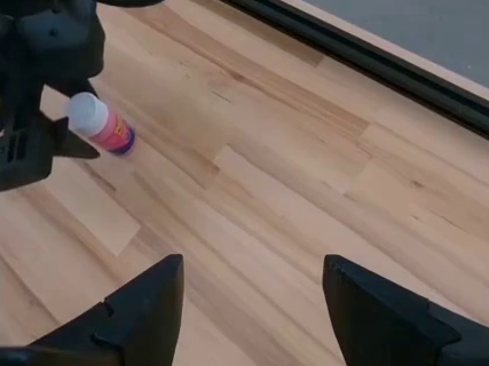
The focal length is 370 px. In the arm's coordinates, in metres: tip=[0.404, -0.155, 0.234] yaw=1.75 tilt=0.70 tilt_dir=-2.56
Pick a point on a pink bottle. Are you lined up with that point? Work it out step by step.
Pink bottle: pixel (96, 122)
Where the gripper would land if lowered vertically: (319, 296)
Gap right in the image ~ -0.191 m
Gap up in the image ~ 0.161 m
Image right, in the arm's axes = (cos(yaw), sin(yaw)) = (cos(1.75), sin(1.75)) = (-0.178, 0.984)
Image up, in the arm's axes = (-sin(yaw), cos(yaw)) = (-0.984, -0.178)
Move = gap right * image right + gap up * image up = -0.191 * (-0.178, 0.984) + 0.161 * (-0.984, -0.178) = (-0.124, -0.217) m
Goal = tip + move = (0.404, -0.155) + (-0.124, -0.217) = (0.280, -0.372) m
Length of the move = sqrt((-0.124)**2 + (-0.217)**2) = 0.250 m
Lined up (within 0.02 m)? 0.250 >= 0.02, so no
